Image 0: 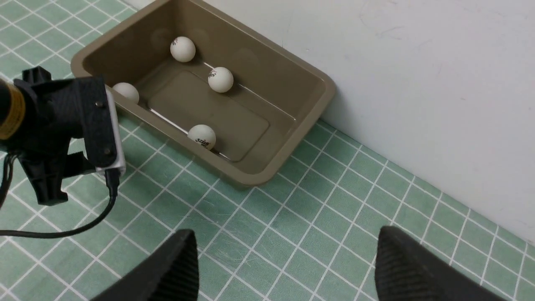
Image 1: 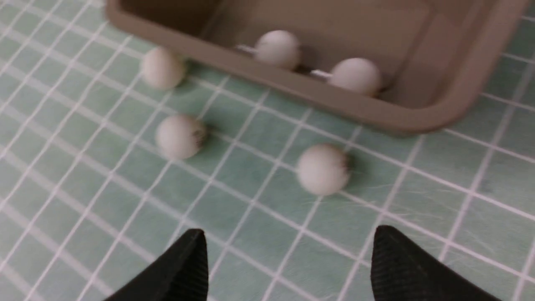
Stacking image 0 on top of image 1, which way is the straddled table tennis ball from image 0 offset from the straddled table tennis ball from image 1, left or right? left
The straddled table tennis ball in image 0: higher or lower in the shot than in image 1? higher
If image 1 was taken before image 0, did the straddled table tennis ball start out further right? yes
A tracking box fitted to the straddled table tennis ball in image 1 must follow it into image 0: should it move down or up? up
